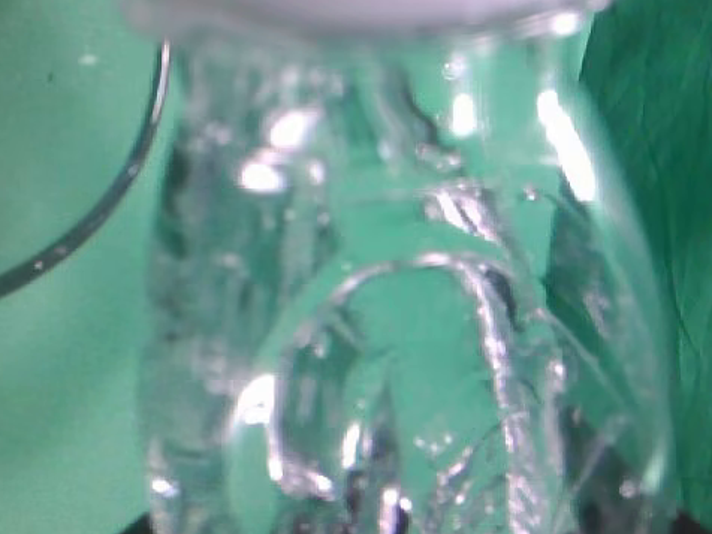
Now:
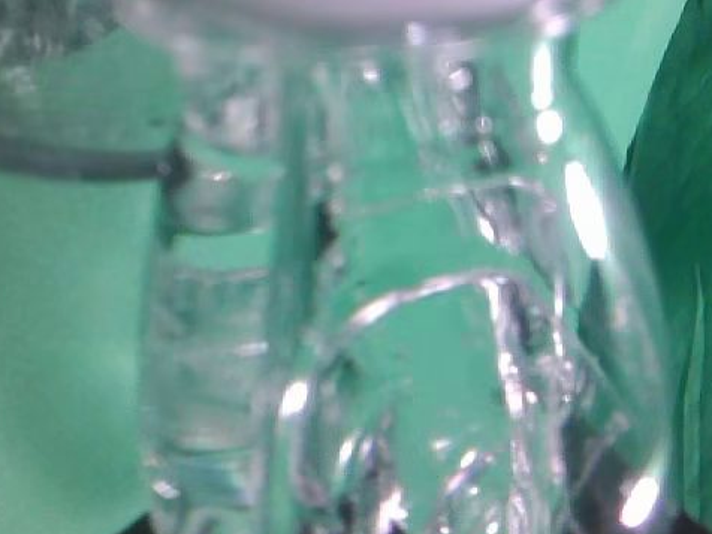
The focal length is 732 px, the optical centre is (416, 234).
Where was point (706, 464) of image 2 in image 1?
[682, 447]
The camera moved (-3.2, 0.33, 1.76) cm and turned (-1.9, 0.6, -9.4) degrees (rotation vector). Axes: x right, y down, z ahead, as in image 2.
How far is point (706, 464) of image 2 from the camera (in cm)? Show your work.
Match in image 1: (682, 447)
Lens distortion: small
Corrected for the turn = (682, 447) rotated by (1.9, -0.6, 9.4) degrees = (635, 460)
Parallax in x = 635 - 706 = -71 px
Pixels from centre = 635 - 416 = 219 px
Depth = (focal length * move right - pixels from centre * move ahead) / parallax = (732 * (-3.2) - 219 * 1.76) / (-71) = (-2342.4 - 385.44) / (-71) = -2727.84 / (-71) = 38.4 cm
